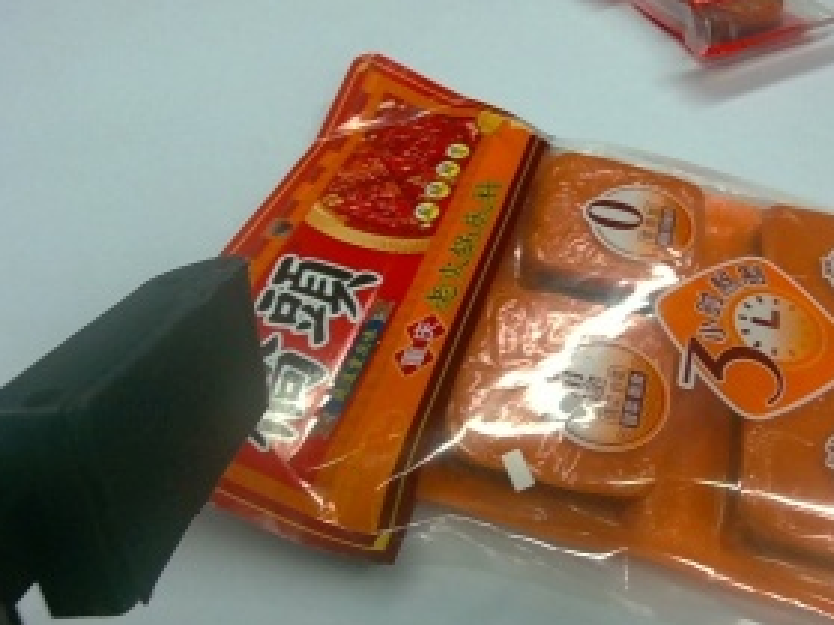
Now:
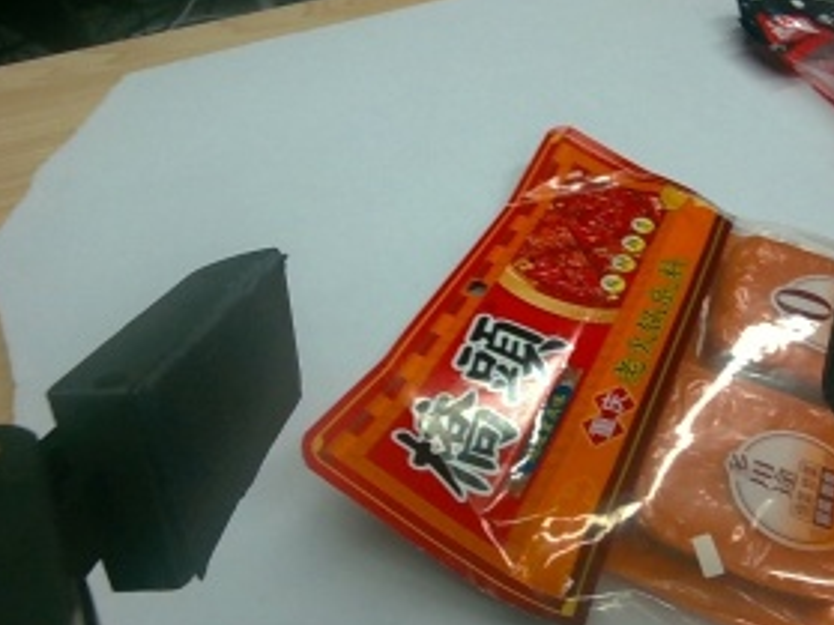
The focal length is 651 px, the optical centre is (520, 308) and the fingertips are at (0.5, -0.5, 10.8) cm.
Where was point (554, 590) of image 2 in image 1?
[365, 527]
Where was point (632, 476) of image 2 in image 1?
[442, 403]
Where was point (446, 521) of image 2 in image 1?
[246, 473]
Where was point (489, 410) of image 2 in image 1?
[294, 353]
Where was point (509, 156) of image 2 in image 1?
[320, 93]
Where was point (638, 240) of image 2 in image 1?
[452, 166]
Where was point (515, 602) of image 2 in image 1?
[320, 544]
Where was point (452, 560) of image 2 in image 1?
[251, 511]
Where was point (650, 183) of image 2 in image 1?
[466, 108]
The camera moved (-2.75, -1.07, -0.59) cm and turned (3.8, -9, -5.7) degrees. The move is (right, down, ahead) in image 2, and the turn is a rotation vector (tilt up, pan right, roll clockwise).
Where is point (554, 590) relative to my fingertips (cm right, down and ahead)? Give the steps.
Same point in image 1: (365, 527)
Lens distortion: small
Corrected for the turn = (365, 527) rotated by (-3.8, 9, 5.7) degrees = (445, 558)
Parallax in x = 445 - 554 = -109 px
Pixels from centre = 445 - 520 = -75 px
Depth = (focal length × move right - pixels from centre × move ahead) / parallax = (651 × (-2.75) - (-75) × (-0.59)) / (-109) = (-1790.25 - 44.25) / (-109) = -1834.5 / (-109) = 16.8 cm
Right of the camera = (x - centre x) × depth / focal length = (554 - 520) × 16.8 / 651 = 0.9 cm
Down from the camera = (y - centre y) × depth / focal length = (590 - 308) × 16.8 / 651 = 7.3 cm
Offset = (right, down, depth) - fingertips = (0.9, 7.3, 16.8) - (0.5, -0.5, 10.8) = (0.4, 7.8, 6.0) cm
Would closing now pinch that exact spot? no
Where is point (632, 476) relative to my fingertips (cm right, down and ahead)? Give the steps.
Same point in image 1: (442, 403)
Lens distortion: small
Corrected for the turn = (442, 403) rotated by (-3.8, 9, 5.7) degrees = (533, 444)
Parallax in x = 533 - 632 = -99 px
Pixels from centre = 533 - 520 = 13 px
Depth = (focal length × move right - pixels from centre × move ahead) / parallax = (651 × (-2.75) - 13 × (-0.59)) / (-99) = (-1790.25 - (-7.67)) / (-99) = -1782.58 / (-99) = 18.0 cm
Right of the camera = (x - centre x) × depth / focal length = (632 - 520) × 18.0 / 651 = 3.1 cm
Down from the camera = (y - centre y) × depth / focal length = (476 - 308) × 18.0 / 651 = 4.6 cm
Offset = (right, down, depth) - fingertips = (3.1, 4.6, 18.0) - (0.5, -0.5, 10.8) = (2.6, 5.1, 7.2) cm
Would closing now pinch that exact spot? no
